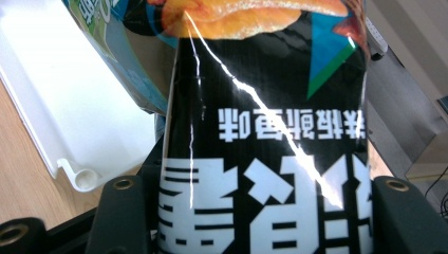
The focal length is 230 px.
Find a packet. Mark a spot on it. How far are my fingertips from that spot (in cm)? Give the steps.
Where the fingertips would meet: at (241, 140), depth ≈ 11.2 cm
Packet: at (265, 180), depth ≈ 5.8 cm
Forward = object depth − fingertip depth = 5.8 − 11.2 = -5.4 cm
Right of the fingertips ≈ 0.2 cm
Down from the fingertips ≈ 0.7 cm
Distance = √(forward² + right² + down²) = √((-5.4)² + 0.2² + 0.7²) = 5.4 cm
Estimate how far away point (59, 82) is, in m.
0.28
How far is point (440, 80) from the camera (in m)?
1.06
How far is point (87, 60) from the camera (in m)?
0.30
